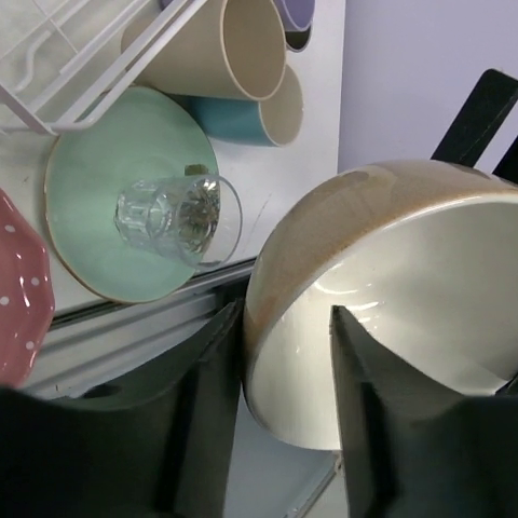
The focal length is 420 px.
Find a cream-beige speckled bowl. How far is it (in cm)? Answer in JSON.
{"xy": [459, 264], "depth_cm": 16.5}
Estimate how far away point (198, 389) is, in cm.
8.6
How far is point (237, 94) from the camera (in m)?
0.336
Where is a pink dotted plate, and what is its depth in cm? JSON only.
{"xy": [8, 299], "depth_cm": 31.1}
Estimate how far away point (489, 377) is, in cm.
17.2
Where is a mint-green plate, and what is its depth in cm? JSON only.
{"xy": [145, 139], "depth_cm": 39.6}
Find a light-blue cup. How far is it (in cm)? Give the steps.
Pixel: (276, 118)
Opposite edges: (204, 131), (302, 100)
Span in pixels = sqrt((302 - 204)^2 + (131 - 100)^2) = 103 px
Real span ≈ 11.0 cm
Depth = focal length * real span / span in pixels = 420 * 11.0 / 103 = 44.9 cm
